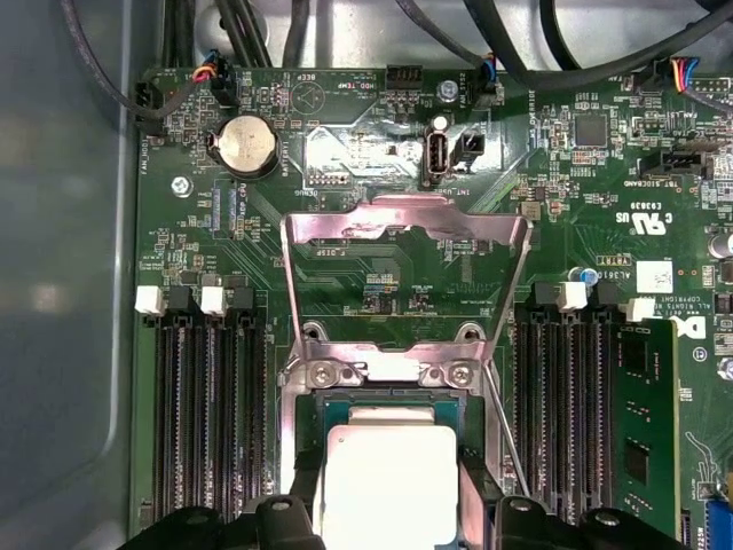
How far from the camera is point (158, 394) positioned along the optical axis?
155 millimetres

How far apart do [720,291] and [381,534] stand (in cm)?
14.5

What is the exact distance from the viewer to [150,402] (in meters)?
0.156

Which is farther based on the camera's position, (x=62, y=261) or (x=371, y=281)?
(x=371, y=281)

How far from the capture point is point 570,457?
0.155 m

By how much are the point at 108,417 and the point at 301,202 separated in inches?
3.80

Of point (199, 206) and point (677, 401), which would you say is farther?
point (199, 206)

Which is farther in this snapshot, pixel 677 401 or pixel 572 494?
pixel 572 494

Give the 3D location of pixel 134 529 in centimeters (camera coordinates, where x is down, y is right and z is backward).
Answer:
(8.7, -7.9, -15.5)

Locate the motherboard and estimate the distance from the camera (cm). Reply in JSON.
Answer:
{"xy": [378, 275], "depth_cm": 16.0}

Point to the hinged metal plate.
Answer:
[406,213]

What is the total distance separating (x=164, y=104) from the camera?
0.162 m

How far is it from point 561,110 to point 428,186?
0.056 metres

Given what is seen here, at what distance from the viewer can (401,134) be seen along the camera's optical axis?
0.163m

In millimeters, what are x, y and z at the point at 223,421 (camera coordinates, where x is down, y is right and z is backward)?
(49, -48, -156)

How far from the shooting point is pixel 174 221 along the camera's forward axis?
16.1 centimetres

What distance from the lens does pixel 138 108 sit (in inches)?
5.64

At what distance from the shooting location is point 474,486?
0.127m

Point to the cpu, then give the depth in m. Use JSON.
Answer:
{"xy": [389, 487], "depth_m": 0.145}

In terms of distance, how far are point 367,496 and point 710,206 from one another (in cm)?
15.8
